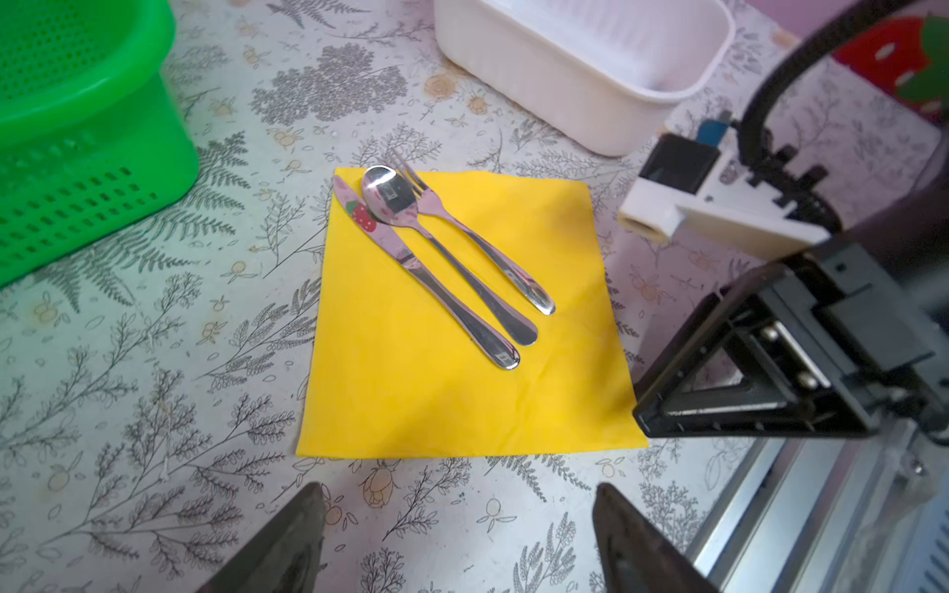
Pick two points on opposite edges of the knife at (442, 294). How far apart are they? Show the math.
Actual span ≈ 18.1 cm
Opposite edges: (334, 188), (516, 366)
Span in the image = √((516 - 334)² + (366 - 188)²) = 255 px
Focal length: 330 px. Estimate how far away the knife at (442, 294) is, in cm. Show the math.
Depth = focal length · actual span / span in the image = 330 · 18.1 / 255 = 23.4 cm
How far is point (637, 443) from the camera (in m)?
0.207
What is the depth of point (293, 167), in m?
0.257
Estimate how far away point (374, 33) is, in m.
0.322
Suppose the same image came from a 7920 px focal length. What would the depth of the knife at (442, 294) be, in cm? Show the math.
Depth = focal length · actual span / span in the image = 7920 · 18.1 / 255 = 562.2 cm
